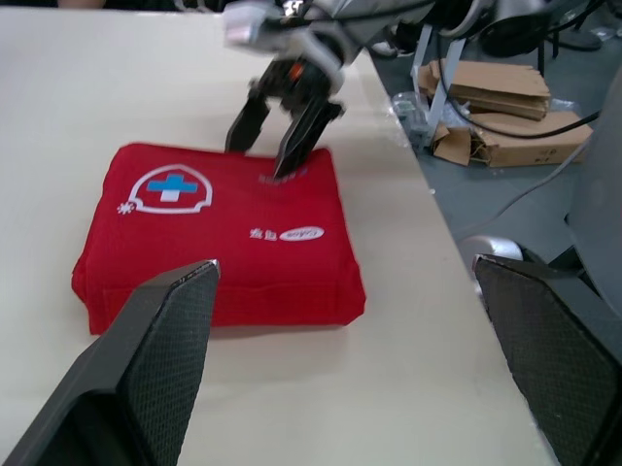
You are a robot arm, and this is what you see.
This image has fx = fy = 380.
- distance from the pouch at pixel 220,234 to the spot at pixel 510,288? (in centimeters)
- The distance is about 19.3 centimetres.
- How much depth separates the spot at pixel 328,342 from the spot at pixel 342,24? (in centimeters)
- By about 4.0 centimetres.
- Roughly how far is the spot at pixel 481,28 from the spot at pixel 328,342 in the actual scene? (in centimeters)
- About 31.4 centimetres, straight-line.
